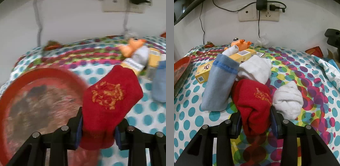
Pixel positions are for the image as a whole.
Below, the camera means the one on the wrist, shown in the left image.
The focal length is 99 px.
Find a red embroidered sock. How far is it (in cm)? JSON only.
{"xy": [110, 98], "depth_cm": 8.4}
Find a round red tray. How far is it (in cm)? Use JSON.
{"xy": [35, 100], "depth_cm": 22.6}
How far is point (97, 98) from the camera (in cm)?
8.7
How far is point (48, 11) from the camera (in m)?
0.25
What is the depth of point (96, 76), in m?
0.26
